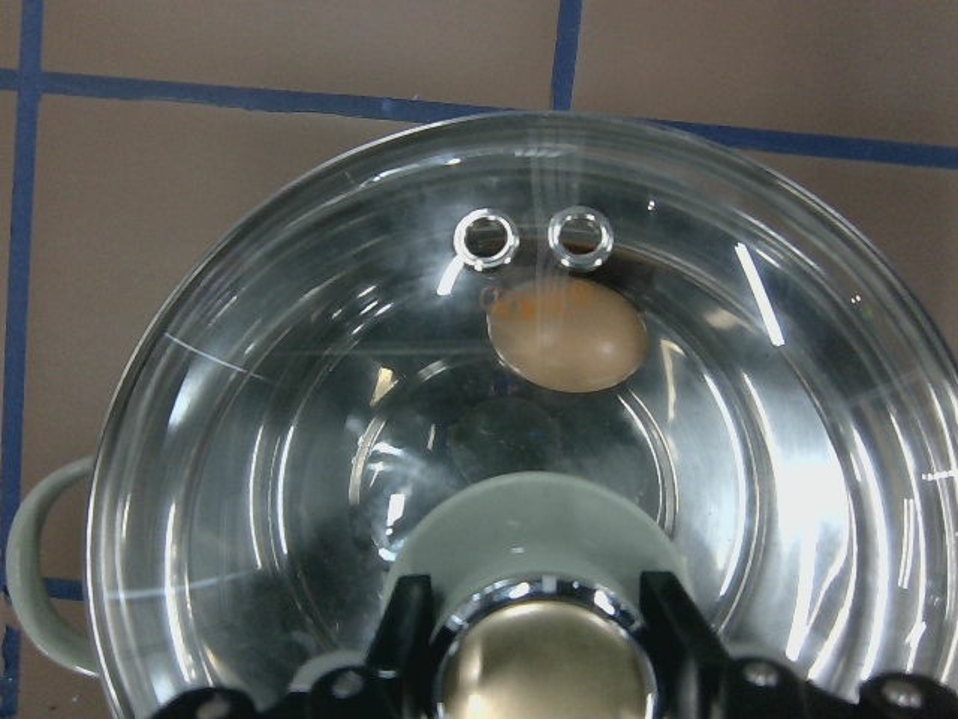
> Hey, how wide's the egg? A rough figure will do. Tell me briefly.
That'd be about 6 centimeters.
